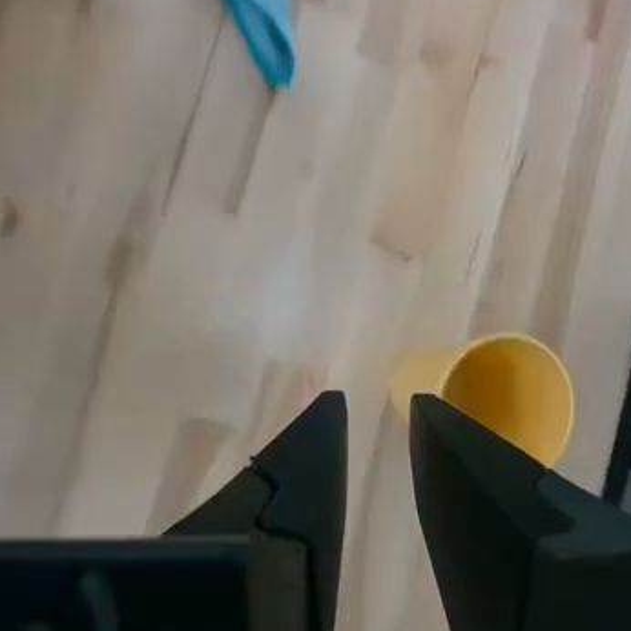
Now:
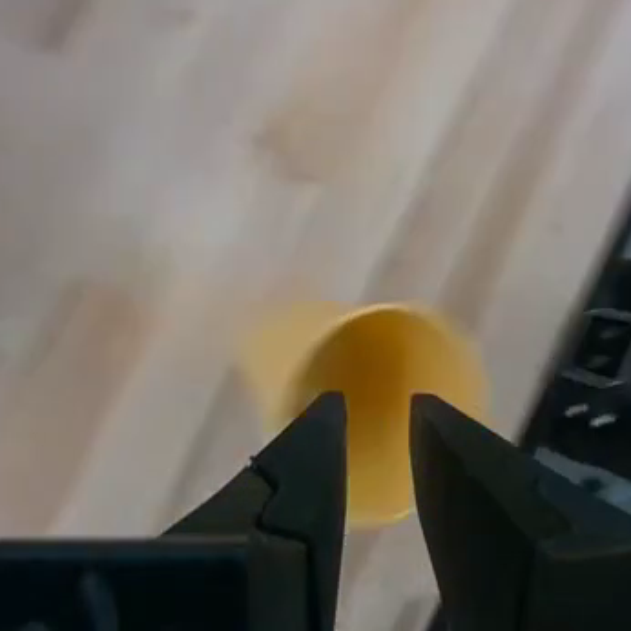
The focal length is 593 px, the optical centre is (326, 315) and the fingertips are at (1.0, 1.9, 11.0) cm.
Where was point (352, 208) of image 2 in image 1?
[447, 273]
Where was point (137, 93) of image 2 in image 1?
[287, 227]
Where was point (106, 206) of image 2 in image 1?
[280, 304]
